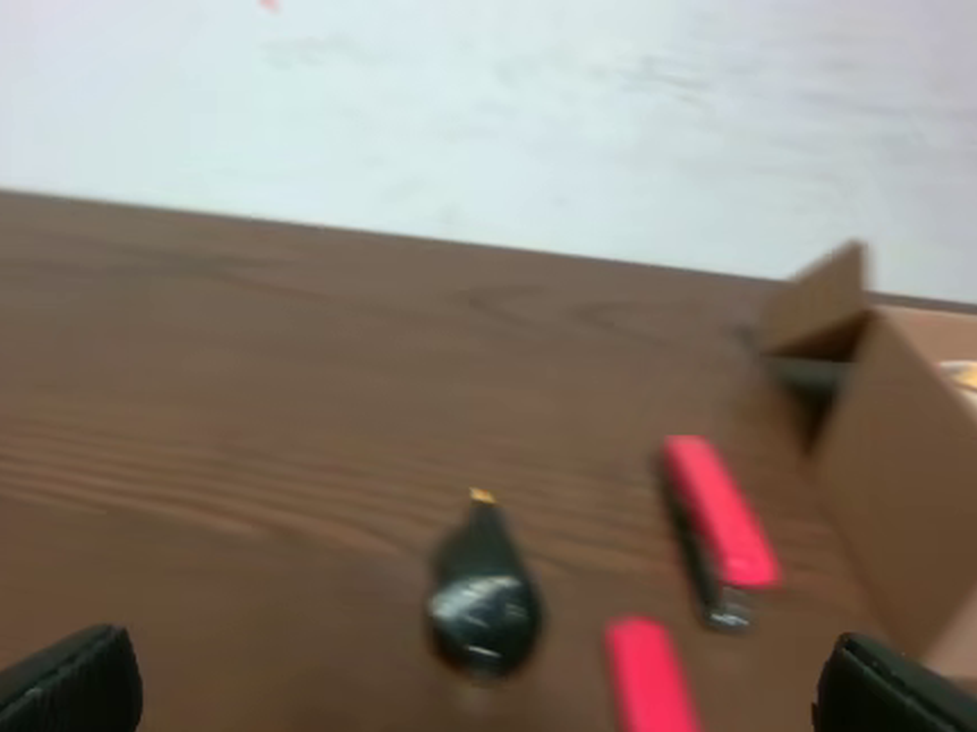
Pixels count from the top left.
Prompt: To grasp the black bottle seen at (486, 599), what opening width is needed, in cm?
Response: I'd put it at 4.2 cm.

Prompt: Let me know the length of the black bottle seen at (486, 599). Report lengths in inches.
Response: It's 2.3 in long.

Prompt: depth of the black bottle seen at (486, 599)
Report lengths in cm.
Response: It's about 28.0 cm away.

